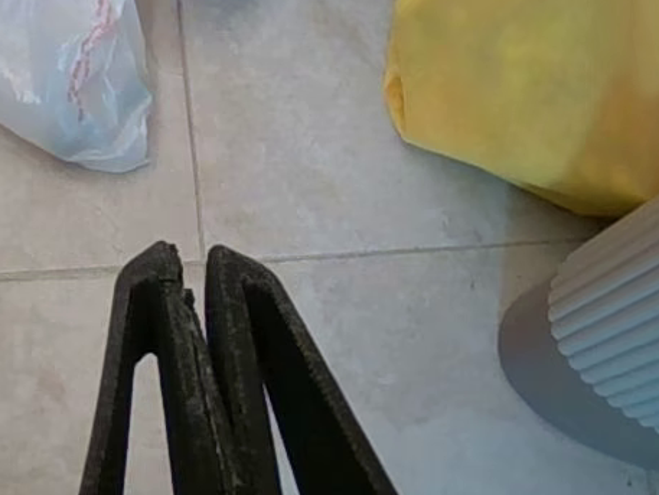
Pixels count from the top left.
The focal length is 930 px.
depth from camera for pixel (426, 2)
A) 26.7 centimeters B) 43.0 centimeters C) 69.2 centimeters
C
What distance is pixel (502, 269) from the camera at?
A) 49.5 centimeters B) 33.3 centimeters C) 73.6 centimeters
C
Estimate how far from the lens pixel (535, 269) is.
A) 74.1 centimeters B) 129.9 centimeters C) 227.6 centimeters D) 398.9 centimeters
A
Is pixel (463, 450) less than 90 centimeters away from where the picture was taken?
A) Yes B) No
A
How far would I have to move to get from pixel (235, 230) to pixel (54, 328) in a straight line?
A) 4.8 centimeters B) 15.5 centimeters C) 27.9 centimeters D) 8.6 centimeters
B
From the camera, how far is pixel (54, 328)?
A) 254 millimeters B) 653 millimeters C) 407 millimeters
B
